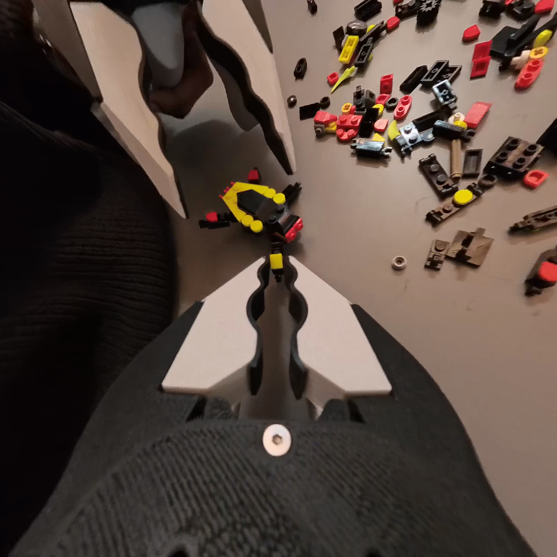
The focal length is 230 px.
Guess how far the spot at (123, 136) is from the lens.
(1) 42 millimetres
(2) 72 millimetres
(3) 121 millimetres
(3) 121 millimetres
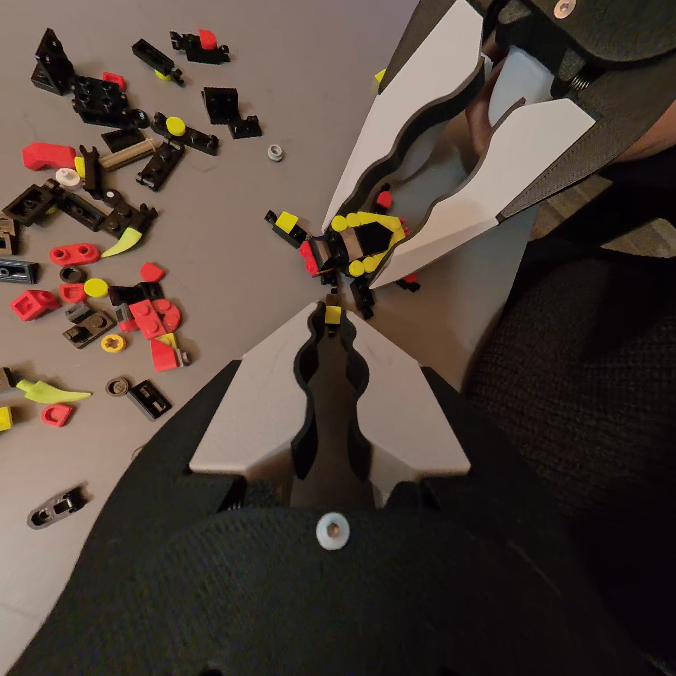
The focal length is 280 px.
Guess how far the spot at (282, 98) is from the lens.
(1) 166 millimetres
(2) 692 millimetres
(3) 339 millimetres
(1) 166 millimetres
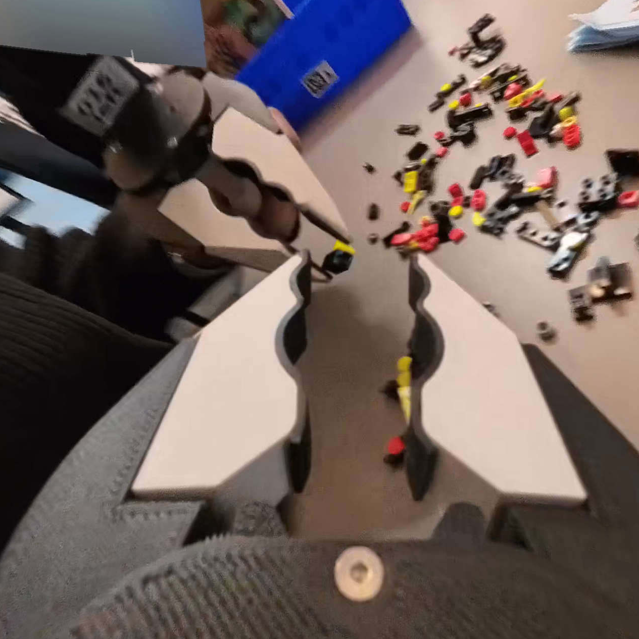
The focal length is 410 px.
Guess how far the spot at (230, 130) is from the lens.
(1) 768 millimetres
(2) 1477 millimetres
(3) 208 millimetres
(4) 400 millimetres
(3) 208 millimetres
